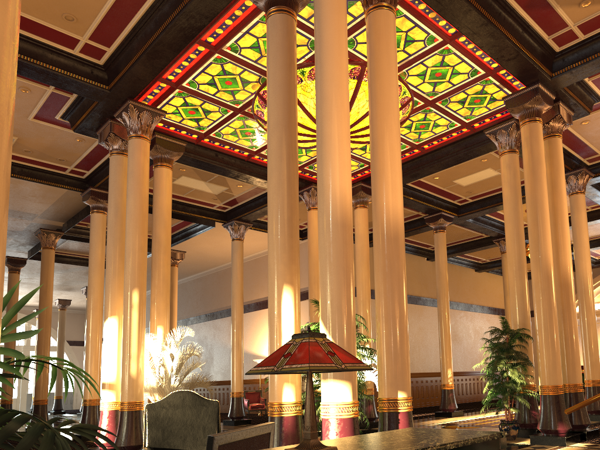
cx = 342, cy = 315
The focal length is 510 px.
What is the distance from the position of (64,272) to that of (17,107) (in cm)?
1482

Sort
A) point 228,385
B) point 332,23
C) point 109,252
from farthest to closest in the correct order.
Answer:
point 228,385, point 109,252, point 332,23

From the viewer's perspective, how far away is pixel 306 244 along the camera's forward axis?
18.2 m

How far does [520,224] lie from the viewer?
9.59 metres

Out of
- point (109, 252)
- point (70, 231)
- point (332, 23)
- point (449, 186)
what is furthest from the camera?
point (70, 231)

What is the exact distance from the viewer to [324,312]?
15.9 ft

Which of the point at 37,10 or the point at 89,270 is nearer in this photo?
the point at 37,10

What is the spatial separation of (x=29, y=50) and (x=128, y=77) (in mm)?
1342

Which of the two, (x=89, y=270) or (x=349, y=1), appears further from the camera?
(x=89, y=270)

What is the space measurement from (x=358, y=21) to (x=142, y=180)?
425 centimetres

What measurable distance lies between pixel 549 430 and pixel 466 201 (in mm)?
8673

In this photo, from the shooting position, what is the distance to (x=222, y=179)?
12637 mm

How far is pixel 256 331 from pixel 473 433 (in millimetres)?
18216

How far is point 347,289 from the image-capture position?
4.86 meters

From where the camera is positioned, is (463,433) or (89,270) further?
(89,270)

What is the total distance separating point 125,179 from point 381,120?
5.65 metres

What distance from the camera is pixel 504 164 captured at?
981 centimetres

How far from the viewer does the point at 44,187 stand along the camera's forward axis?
13.0 metres

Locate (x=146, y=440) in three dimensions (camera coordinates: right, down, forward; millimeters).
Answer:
(-1426, 924, 3781)

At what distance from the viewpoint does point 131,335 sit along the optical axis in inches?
323

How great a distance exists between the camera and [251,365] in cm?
2010

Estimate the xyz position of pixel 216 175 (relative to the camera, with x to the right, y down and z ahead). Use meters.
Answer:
(-3.06, -3.42, 12.41)

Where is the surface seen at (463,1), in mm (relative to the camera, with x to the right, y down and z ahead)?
(1533, -4041, 6550)
